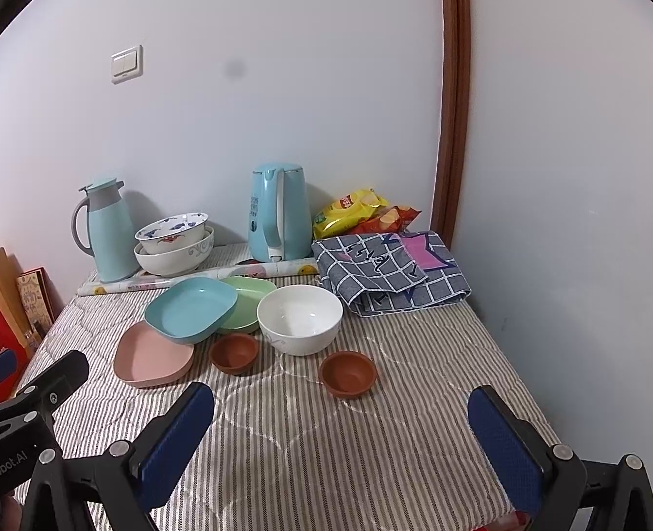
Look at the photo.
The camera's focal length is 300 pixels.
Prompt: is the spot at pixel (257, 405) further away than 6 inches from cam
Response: yes

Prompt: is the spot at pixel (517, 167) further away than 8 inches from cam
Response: yes

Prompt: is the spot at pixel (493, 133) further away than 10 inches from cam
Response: yes

